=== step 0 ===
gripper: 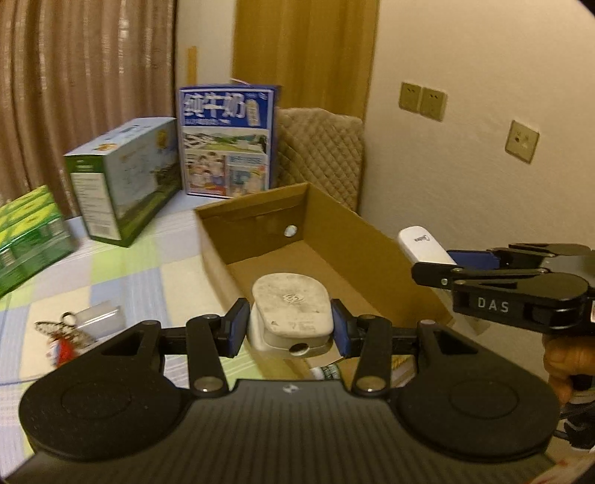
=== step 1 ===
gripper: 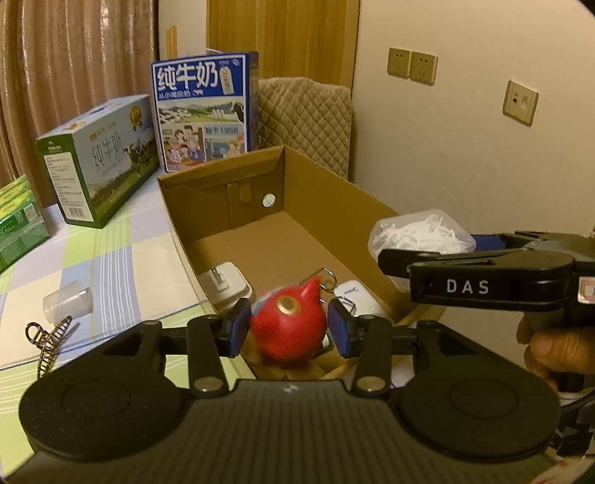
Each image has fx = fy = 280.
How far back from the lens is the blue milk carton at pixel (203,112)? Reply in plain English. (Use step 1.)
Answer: The blue milk carton at pixel (203,112) has a depth from the camera of 52.1 cm.
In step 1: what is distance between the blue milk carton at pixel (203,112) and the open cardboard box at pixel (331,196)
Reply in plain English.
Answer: distance from the blue milk carton at pixel (203,112) to the open cardboard box at pixel (331,196) is roughly 34.7 cm
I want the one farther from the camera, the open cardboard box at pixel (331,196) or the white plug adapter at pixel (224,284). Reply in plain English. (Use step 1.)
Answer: Seen from the camera, of the open cardboard box at pixel (331,196) and the white plug adapter at pixel (224,284) the further one is the open cardboard box.
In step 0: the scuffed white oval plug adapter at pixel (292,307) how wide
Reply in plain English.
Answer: The estimated width of the scuffed white oval plug adapter at pixel (292,307) is 3.9 cm.
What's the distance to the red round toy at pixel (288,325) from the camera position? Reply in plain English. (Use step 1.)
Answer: Measured from the camera, the red round toy at pixel (288,325) is 12.4 cm away.
